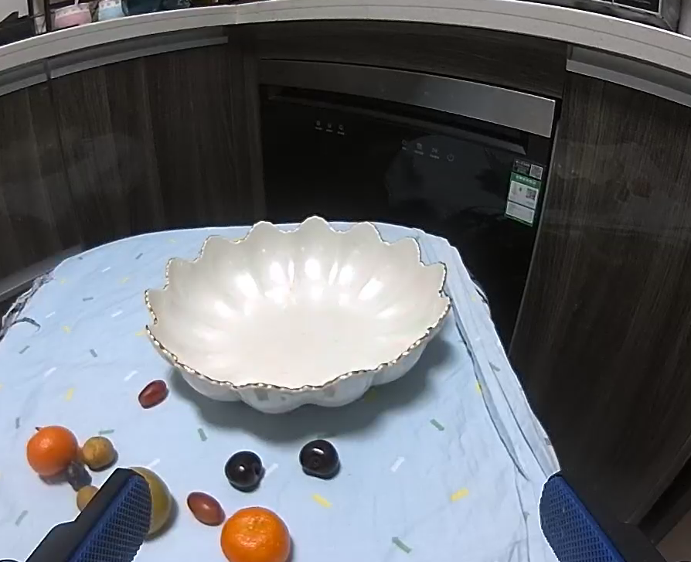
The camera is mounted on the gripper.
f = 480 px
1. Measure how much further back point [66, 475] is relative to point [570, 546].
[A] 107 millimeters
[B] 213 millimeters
B
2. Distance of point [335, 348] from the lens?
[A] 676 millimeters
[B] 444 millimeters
B
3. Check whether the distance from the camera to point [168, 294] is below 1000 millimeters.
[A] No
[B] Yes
B
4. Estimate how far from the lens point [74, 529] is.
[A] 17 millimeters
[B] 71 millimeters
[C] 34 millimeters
B
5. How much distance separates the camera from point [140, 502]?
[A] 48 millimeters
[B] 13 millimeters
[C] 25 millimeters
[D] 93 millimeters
D
